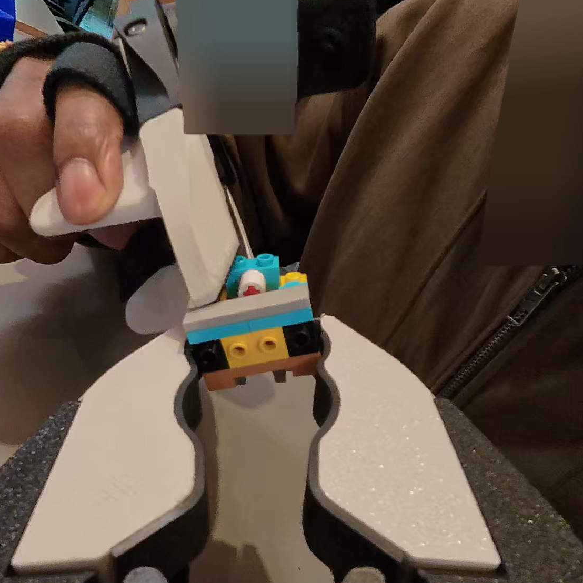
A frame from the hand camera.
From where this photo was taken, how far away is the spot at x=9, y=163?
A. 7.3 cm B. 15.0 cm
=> B
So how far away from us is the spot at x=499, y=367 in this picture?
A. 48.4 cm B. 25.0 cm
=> B
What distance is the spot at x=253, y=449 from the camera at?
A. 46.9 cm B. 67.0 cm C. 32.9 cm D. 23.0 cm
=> D
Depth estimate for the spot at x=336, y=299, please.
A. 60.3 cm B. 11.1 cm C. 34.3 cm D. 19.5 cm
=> C
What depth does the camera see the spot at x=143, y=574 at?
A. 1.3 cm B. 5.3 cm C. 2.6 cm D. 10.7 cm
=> B
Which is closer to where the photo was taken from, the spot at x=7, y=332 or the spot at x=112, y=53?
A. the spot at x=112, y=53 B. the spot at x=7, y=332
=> A
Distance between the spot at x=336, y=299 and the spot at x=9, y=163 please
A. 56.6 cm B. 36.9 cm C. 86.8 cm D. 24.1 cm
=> D
